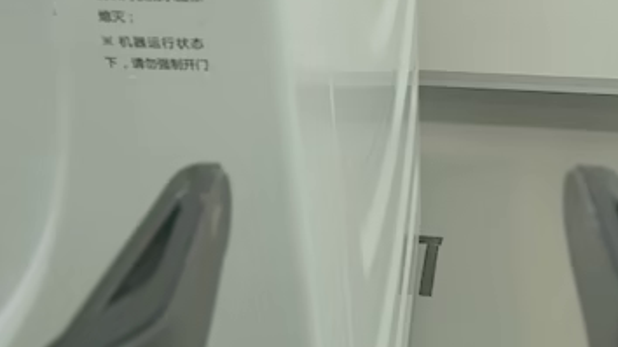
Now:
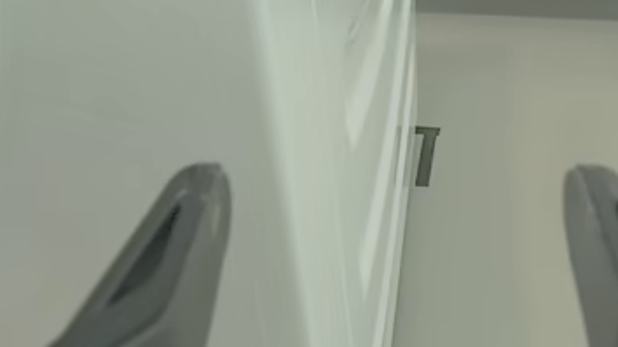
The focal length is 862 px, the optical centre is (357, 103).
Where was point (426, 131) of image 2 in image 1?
[430, 240]
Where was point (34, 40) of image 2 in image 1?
[95, 199]
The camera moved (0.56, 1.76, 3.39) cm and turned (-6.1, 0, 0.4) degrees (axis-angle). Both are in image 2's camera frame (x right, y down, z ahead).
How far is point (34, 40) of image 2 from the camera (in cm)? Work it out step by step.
In image 1: (95, 199)
Lens distortion: small
With the camera's turn undone = (95, 199) rotated by (6.1, 0, -0.4) degrees = (97, 109)
Parallax in y = 109 - 40 = 69 px
Pixels from centre = 109 - 103 = 6 px
Depth = (focal length * move down - pixels from centre * move ahead) / parallax = (862 * 1.76 - 6 * 3.39) / 69 = (1517.12 - 20.34) / 69 = 1496.78 / 69 = 21.7 cm
